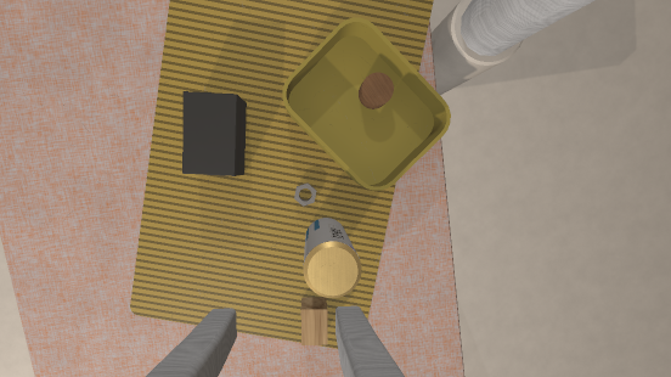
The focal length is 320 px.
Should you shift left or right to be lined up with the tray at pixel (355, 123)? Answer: Right, no doubt.
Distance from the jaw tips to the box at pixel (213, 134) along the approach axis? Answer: Approximately 24.0 centimetres.
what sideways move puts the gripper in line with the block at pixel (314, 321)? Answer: About 1.3 centimetres right, I think.
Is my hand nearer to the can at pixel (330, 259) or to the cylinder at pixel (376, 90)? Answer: It's the can.
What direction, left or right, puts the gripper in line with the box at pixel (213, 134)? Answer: Left, as far as I can tell.
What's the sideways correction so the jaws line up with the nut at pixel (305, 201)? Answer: About 0.3 centimetres right.
